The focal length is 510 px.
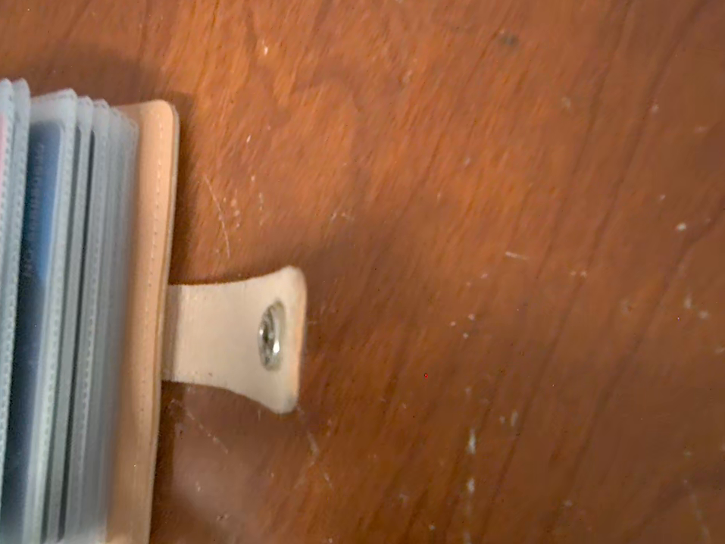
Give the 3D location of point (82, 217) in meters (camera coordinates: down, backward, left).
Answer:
(-0.011, -0.098, 0.059)

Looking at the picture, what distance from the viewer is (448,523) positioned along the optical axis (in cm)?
11.1

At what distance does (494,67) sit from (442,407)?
67mm

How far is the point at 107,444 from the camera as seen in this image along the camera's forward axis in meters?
0.10

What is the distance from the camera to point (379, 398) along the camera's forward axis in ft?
0.37

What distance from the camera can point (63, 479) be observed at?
0.309 ft

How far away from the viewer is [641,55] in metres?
0.12

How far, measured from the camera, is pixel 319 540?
0.365 ft

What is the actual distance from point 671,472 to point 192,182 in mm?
113

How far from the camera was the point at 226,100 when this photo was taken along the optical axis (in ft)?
0.40

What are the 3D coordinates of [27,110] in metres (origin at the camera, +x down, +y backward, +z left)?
(-0.032, -0.094, 0.069)

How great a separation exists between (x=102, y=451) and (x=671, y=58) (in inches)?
5.43

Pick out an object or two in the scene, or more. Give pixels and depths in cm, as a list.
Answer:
- tan leather card holder (157, 246): 11.2 cm
- brown wooden table (556, 246): 11.7 cm

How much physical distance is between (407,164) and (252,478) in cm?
7.4

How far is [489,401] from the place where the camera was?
11.4 centimetres
